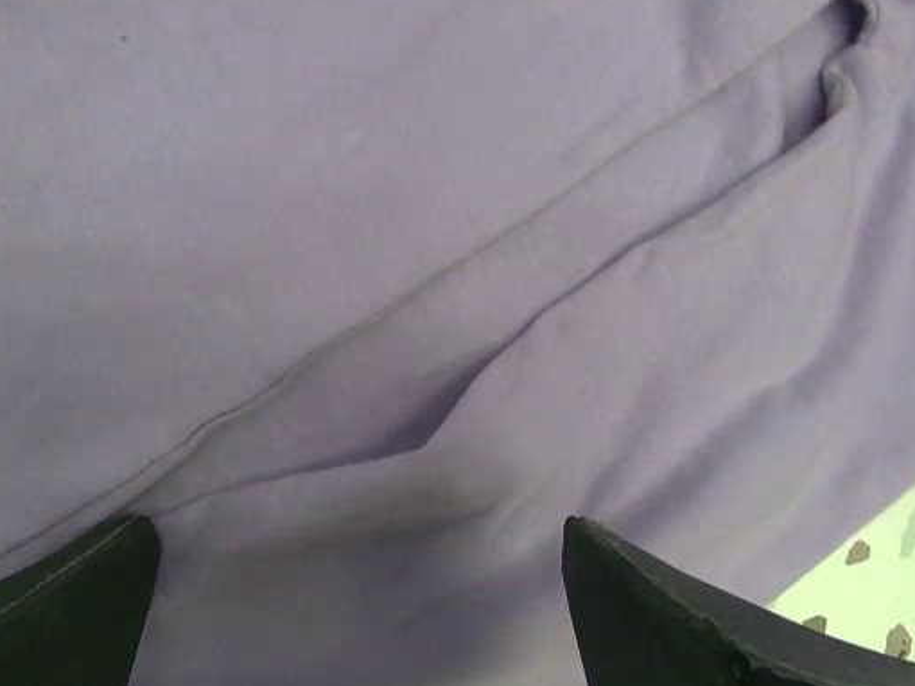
Prompt: Is the gripper going to be short of the cloth seen at (357,282) even after moving 6 centimeters in the direction it points? Return a boolean.
Response: false

Prompt: Is the gripper lined up with the cloth seen at (357,282) to within 4 centimeters? Return a boolean.
Response: true

